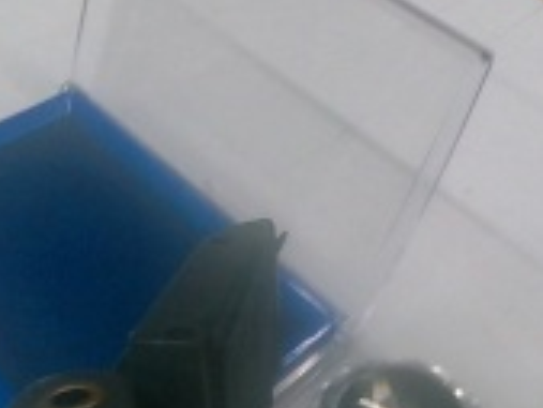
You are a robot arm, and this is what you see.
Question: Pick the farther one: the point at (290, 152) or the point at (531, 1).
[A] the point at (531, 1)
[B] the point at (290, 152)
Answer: A

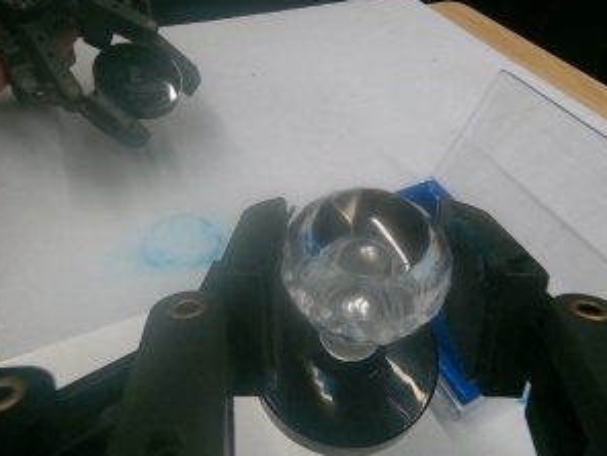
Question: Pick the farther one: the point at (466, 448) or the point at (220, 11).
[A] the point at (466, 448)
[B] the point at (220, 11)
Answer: B

